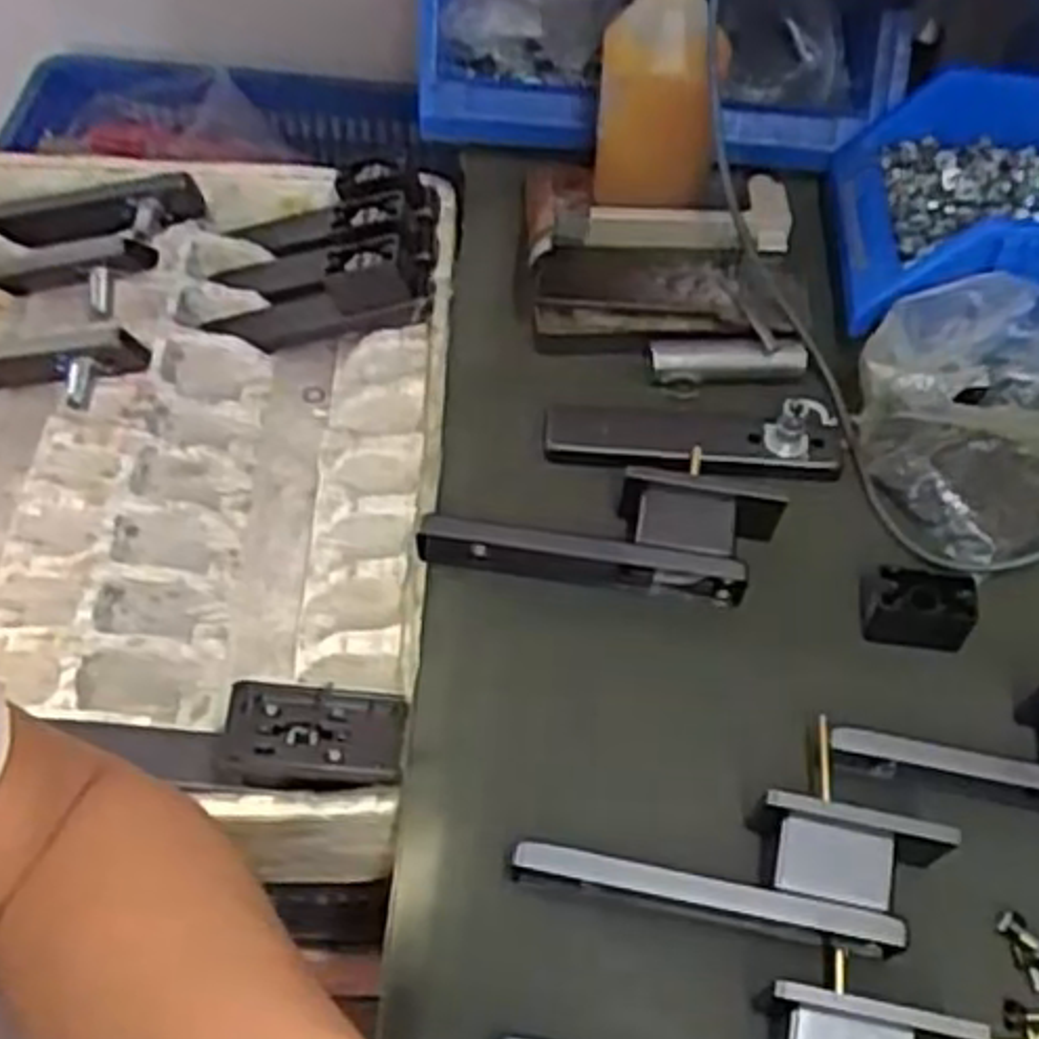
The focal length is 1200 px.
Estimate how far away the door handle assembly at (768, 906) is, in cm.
53.4
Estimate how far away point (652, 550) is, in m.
0.604
